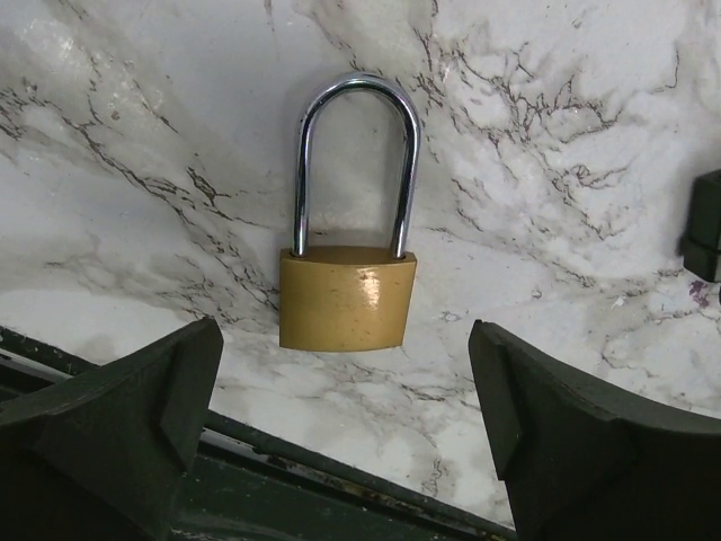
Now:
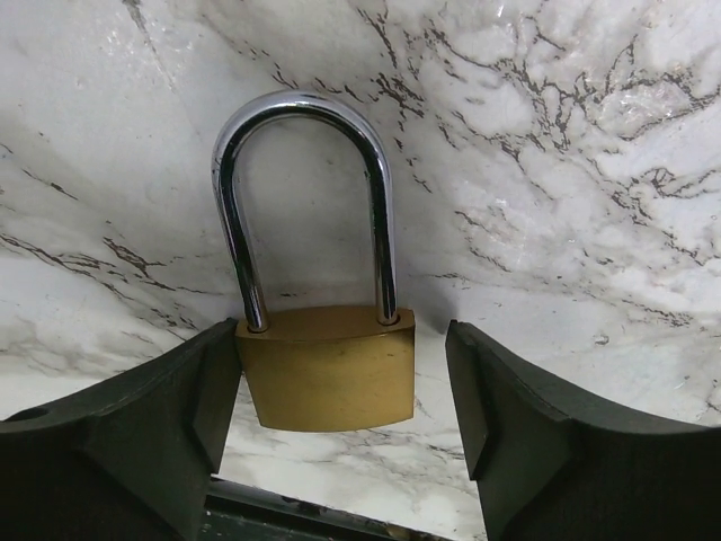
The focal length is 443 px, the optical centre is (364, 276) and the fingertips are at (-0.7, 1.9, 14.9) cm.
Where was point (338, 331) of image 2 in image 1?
[361, 261]
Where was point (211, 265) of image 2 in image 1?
[267, 201]
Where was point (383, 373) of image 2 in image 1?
[389, 299]
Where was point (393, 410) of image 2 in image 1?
[390, 335]
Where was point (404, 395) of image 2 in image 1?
[400, 322]
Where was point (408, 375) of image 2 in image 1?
[405, 305]
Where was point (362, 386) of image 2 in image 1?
[372, 309]
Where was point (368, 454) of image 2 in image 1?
[352, 392]
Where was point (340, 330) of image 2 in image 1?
[363, 260]
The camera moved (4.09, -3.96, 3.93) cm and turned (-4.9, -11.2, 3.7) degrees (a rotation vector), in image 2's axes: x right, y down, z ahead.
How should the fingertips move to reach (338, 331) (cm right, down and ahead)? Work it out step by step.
Same point in image 1: (361, 261)
Lens distortion: small
With the camera's turn undone = (361, 261) rotated by (4.9, 11.2, -3.7) degrees = (447, 220)
Parallax in y = 220 - 331 = -111 px
Pixels from centre = 220 - 276 = -56 px
Depth = (focal length · move down - pixels from centre · move ahead) / parallax = (443 · (-3.96) - (-56) · 3.93) / (-111) = (-1754.28 - (-220.08)) / (-111) = -1534.2 / (-111) = 13.8 cm
Right of the camera = (x - centre x) · depth / focal length = (338 - 364) · 13.8 / 443 = -0.8 cm
Down from the camera = (y - centre y) · depth / focal length = (331 - 276) · 13.8 / 443 = 1.7 cm
Offset = (right, down, depth) - fingertips = (-0.8, 1.7, 13.8) - (-0.7, 1.9, 14.9) = (-0.1, -0.2, -1.1) cm
Between the fingers? yes
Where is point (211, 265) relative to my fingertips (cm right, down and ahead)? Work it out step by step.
Same point in image 1: (267, 201)
Lens distortion: small
With the camera's turn undone = (267, 201) rotated by (4.9, 11.2, -3.7) degrees = (348, 167)
Parallax in x = 348 - 211 = 137 px
Pixels from centre = 348 - 364 = -16 px
Depth = (focal length · move right - pixels from centre · move ahead) / parallax = (443 · 4.09 - (-16) · 3.93) / 137 = (1811.87 - (-62.88)) / 137 = 1874.75 / 137 = 13.7 cm
Right of the camera = (x - centre x) · depth / focal length = (211 - 364) · 13.7 / 443 = -4.7 cm
Down from the camera = (y - centre y) · depth / focal length = (265 - 276) · 13.7 / 443 = -0.3 cm
Offset = (right, down, depth) - fingertips = (-4.7, -0.3, 13.7) - (-0.7, 1.9, 14.9) = (-4.0, -2.2, -1.2) cm
Between the fingers? no
